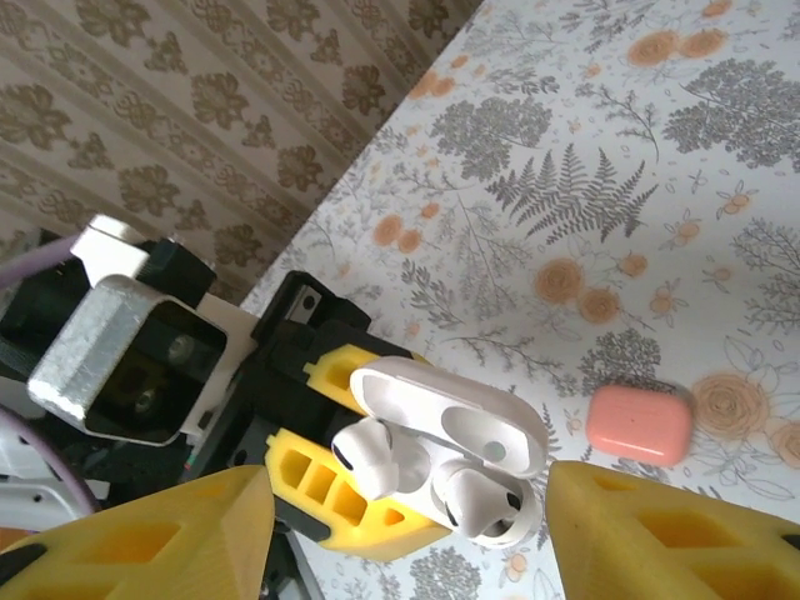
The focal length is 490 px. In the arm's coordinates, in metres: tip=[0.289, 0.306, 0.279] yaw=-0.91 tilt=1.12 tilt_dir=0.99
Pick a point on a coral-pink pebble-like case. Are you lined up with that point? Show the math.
Coral-pink pebble-like case: at (643, 425)
Where the gripper would land, going straight down: (525, 522)
Error right in the picture ≈ 0.013 m
Error up in the picture ≈ 0.075 m
Picture right, in the arm's axes = (cos(yaw), sin(yaw)) = (cos(-0.91), sin(-0.91)) = (0.614, -0.790)
Picture up, in the arm's axes = (-sin(yaw), cos(yaw)) = (0.790, 0.614)
Move = error right × picture right + error up × picture up = 0.013 × (0.614, -0.790) + 0.075 × (0.790, 0.614) = (0.067, 0.036) m
New position = tip + move = (0.289, 0.306) + (0.067, 0.036) = (0.356, 0.342) m
Distance to move = √(0.067² + 0.036²) = 0.076 m
Lined up (within 0.02 m)? 0.076 ≥ 0.02, so no
